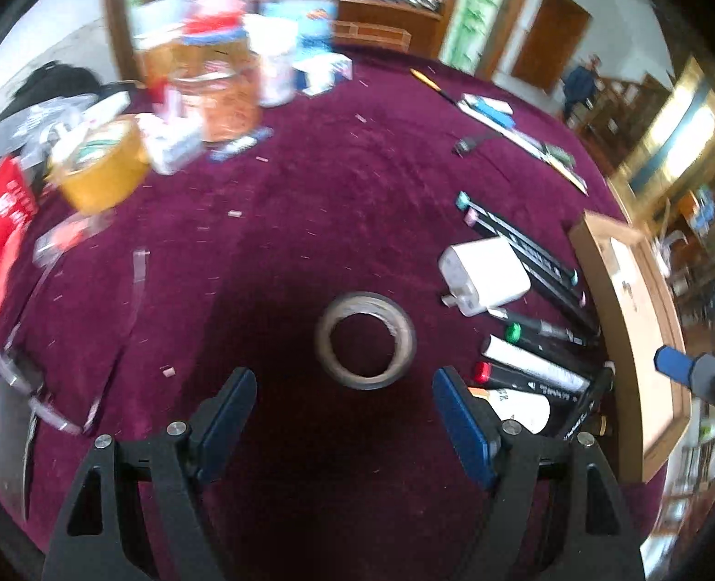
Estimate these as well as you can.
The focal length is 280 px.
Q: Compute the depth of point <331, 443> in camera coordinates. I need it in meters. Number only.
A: 0.143
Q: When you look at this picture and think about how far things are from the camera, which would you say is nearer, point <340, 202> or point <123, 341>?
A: point <123, 341>
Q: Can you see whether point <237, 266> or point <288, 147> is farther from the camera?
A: point <288, 147>
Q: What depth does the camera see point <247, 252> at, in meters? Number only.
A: 0.187
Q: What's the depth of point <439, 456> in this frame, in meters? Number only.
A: 0.148
